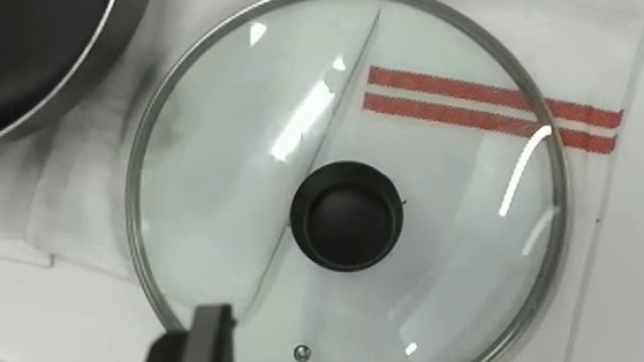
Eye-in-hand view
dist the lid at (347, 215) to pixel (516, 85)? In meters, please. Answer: 0.125 m
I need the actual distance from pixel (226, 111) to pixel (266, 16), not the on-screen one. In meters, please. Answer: 0.057 m
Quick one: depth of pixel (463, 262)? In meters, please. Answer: 0.492 m
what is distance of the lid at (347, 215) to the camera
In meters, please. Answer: 0.441 m
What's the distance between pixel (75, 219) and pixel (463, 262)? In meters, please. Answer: 0.227 m
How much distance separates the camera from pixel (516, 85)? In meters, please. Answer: 0.480 m
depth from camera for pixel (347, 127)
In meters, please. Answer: 0.482 m
